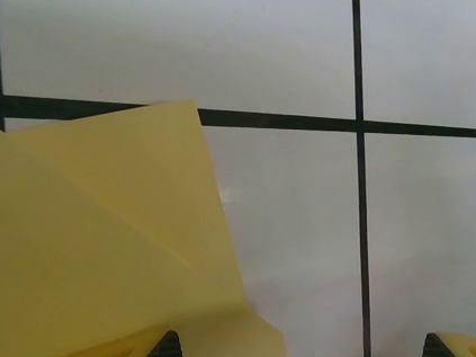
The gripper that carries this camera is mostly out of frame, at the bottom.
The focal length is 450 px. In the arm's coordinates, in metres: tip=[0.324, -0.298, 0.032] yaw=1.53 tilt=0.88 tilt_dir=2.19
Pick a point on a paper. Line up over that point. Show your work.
Paper: at (73, 243)
Spot straight below the gripper: (241, 330)
Gap right in the image: about -0.039 m
Gap up in the image: about 0.023 m
Image right, in the arm's axes = (cos(yaw), sin(yaw)) = (cos(1.53), sin(1.53)) = (0.041, 0.999)
Image up, in the arm's axes = (-sin(yaw), cos(yaw)) = (-0.999, 0.041)
Move = gap right * image right + gap up * image up = -0.039 * (0.041, 0.999) + 0.023 * (-0.999, 0.041) = (-0.025, -0.038) m
Target = tip + move = (0.324, -0.298) + (-0.025, -0.038) = (0.299, -0.336) m
Distance to move = sqrt((-0.025)^2 + (-0.038)^2) = 0.045 m
Already lined up (within 0.02 m)? 0.045 >= 0.02, so no
